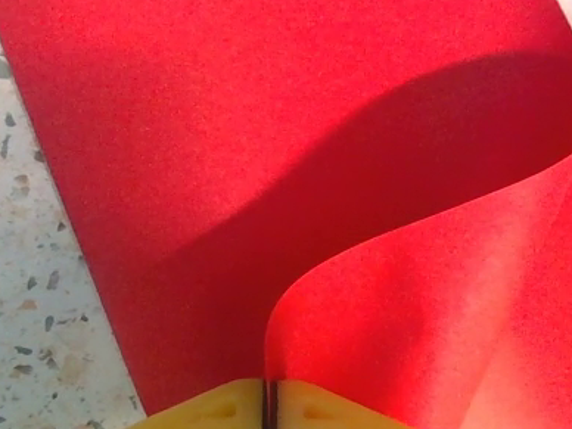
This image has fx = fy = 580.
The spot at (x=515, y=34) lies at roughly 10.7cm from the camera.
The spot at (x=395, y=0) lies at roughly 10.0cm from the camera.
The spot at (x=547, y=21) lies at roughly 10.9cm from the camera.
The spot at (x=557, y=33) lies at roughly 11.0cm from the camera.
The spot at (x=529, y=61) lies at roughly 10.9cm from the camera.
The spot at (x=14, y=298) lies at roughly 9.0cm from the camera.
